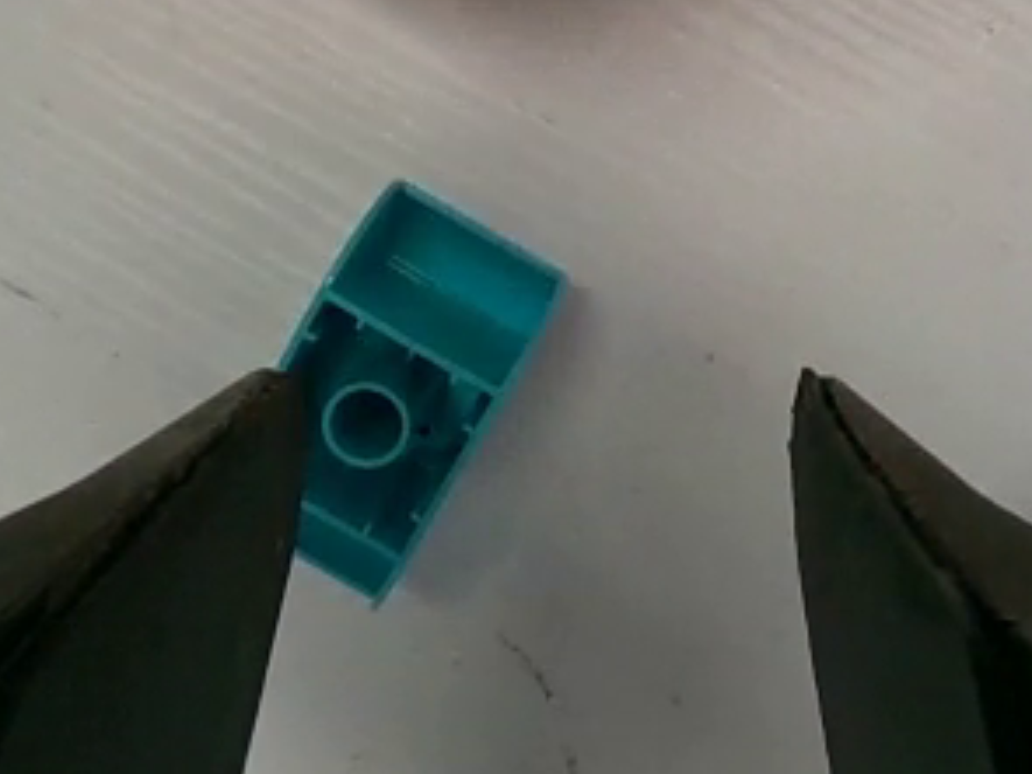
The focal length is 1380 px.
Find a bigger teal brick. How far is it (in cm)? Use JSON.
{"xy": [411, 383], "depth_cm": 20.5}
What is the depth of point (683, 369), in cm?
24.4
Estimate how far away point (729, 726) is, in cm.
25.4
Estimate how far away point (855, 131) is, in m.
0.236
